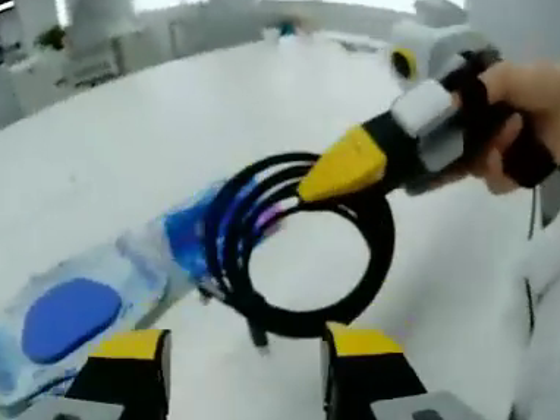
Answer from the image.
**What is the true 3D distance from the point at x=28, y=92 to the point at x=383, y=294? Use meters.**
3.15

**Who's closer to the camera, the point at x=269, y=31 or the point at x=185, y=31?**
point at x=269, y=31

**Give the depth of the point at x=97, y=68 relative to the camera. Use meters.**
2.45

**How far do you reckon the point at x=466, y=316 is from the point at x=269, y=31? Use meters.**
1.25

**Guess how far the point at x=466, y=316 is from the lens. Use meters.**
0.25

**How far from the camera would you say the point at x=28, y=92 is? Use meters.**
2.00

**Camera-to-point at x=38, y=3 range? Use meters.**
3.05

